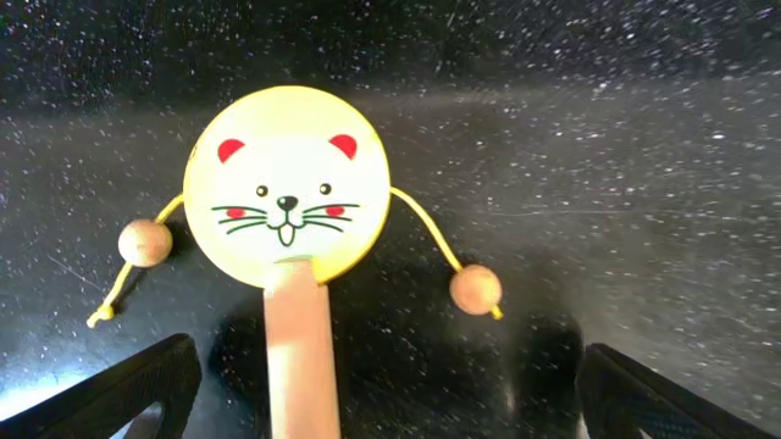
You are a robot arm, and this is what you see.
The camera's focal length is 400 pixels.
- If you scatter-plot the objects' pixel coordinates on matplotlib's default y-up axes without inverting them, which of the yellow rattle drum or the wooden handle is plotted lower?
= the yellow rattle drum
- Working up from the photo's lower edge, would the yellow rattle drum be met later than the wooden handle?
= yes
